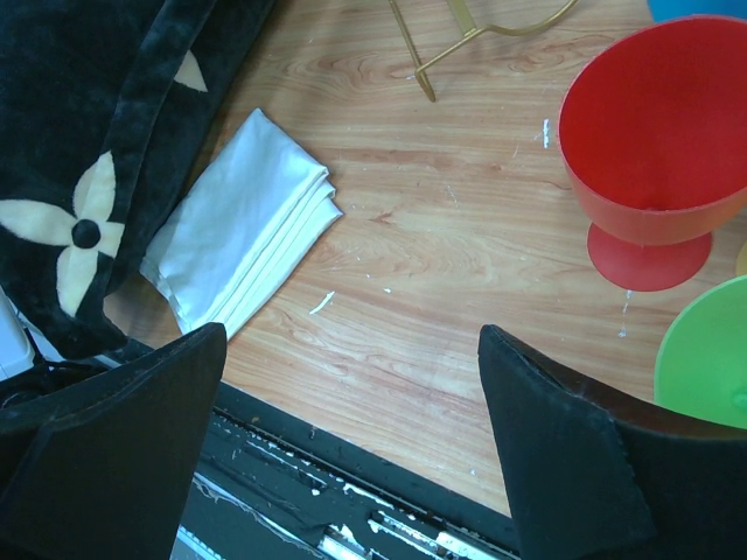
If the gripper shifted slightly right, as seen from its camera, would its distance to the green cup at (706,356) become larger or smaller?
smaller
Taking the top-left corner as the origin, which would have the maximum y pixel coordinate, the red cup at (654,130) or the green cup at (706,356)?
the green cup
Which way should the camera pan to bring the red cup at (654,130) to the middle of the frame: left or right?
right
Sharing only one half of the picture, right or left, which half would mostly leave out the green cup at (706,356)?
left
